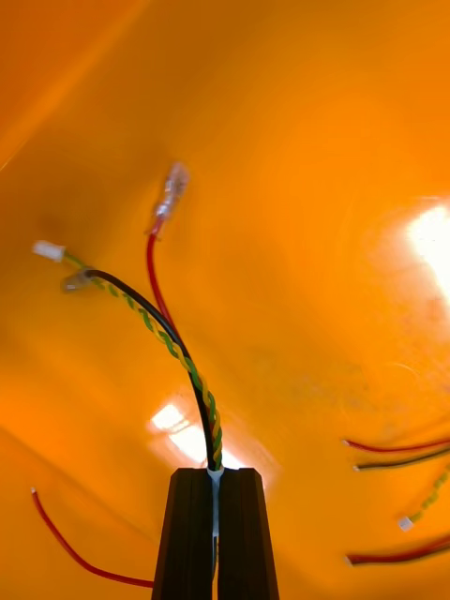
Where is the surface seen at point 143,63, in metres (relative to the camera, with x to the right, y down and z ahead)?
(-0.020, -0.065, 0.100)

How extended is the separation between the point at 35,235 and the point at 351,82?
0.106m

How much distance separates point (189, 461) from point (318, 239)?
0.358ft

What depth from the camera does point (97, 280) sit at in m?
0.127

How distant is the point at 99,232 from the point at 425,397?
136 mm

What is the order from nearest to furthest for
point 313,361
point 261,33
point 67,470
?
point 261,33 < point 313,361 < point 67,470

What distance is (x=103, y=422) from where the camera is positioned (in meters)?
0.153

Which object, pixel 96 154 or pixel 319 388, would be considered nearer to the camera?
pixel 96 154

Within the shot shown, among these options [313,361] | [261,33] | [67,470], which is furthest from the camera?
[67,470]

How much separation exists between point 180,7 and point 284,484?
0.179m

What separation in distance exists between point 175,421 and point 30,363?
61 millimetres

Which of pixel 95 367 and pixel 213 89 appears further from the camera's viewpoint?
pixel 95 367

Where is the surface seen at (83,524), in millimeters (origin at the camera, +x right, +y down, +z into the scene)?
(-62, 104, 170)

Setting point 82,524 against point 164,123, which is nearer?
point 164,123

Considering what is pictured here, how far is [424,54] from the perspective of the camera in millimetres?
97

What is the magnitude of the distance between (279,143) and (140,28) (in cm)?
4.8

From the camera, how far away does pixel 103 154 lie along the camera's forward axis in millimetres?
110

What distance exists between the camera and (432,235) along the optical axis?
117 mm

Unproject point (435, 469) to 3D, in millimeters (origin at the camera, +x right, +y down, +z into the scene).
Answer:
(95, 74, 160)

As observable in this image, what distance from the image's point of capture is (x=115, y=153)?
0.110m

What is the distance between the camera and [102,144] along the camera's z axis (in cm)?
10.9

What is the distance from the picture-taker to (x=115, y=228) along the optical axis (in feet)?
0.390

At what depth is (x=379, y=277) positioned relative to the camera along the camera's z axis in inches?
4.87
